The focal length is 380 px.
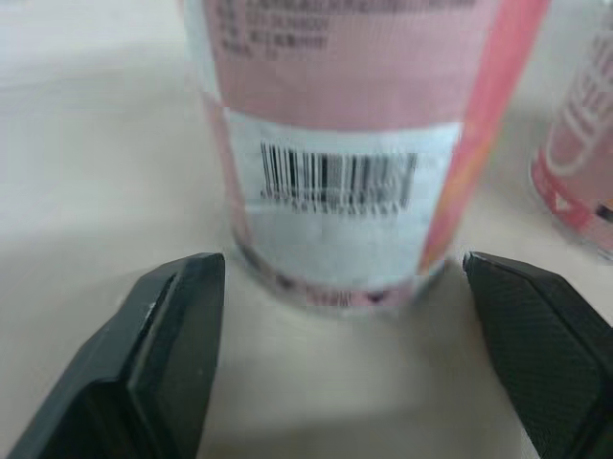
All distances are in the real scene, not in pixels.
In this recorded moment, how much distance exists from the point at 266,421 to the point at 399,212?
0.174 feet

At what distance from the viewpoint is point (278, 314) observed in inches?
3.81

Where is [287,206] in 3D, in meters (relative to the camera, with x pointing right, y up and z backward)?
(-0.004, 0.005, -0.070)

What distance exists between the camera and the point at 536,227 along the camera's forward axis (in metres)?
0.11

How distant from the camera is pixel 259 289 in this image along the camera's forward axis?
10.2 centimetres

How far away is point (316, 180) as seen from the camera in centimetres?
6.3

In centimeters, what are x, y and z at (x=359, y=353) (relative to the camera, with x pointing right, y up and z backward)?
(1.2, -2.9, -8.9)

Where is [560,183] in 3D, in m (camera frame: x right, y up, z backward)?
(0.077, 0.015, -0.114)

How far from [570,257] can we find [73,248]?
0.15 metres

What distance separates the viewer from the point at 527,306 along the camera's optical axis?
0.07m

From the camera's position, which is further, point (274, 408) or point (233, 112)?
point (274, 408)

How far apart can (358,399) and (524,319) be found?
0.04 m

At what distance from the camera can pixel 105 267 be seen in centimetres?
10.7

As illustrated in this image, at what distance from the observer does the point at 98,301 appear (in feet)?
0.33

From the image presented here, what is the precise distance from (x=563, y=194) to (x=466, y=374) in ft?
0.22

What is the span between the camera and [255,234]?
0.08 m

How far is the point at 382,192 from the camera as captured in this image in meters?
0.06

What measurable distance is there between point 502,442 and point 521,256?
0.168 ft

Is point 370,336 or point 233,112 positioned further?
point 370,336

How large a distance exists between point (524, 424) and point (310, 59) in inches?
3.13
